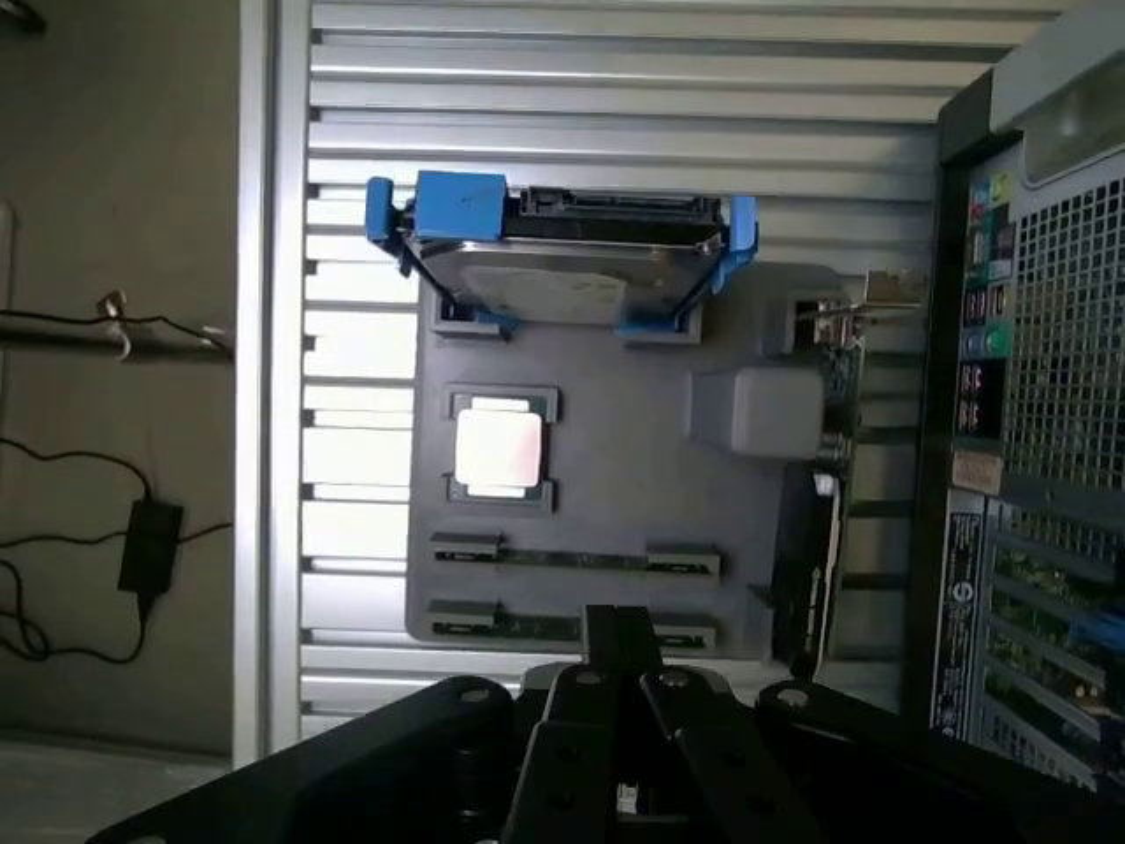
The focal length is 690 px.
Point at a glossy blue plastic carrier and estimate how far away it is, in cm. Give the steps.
Position in the image: (459, 203)
Edges: (370, 240), (732, 273)
Size in the image = √((732 - 370)² + (273 - 240)²) = 364 px
Physical size ≈ 11.5 cm
Depth = focal length × physical size / size in the image = 690 × 11.5 / 364 = 21.8 cm
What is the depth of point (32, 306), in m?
1.24
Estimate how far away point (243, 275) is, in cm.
36.7
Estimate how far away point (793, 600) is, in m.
0.30
